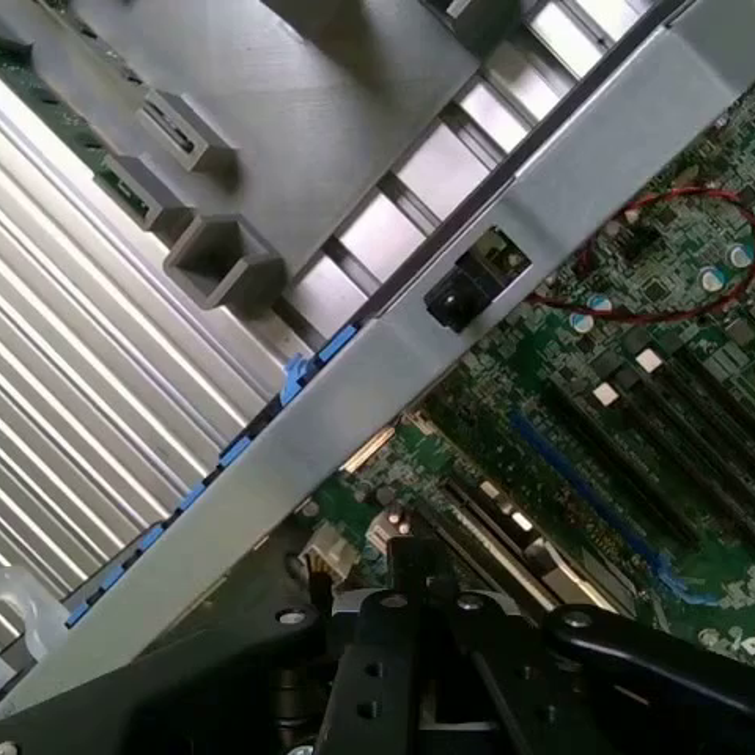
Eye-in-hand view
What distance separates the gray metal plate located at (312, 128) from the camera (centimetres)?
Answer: 28.1 cm
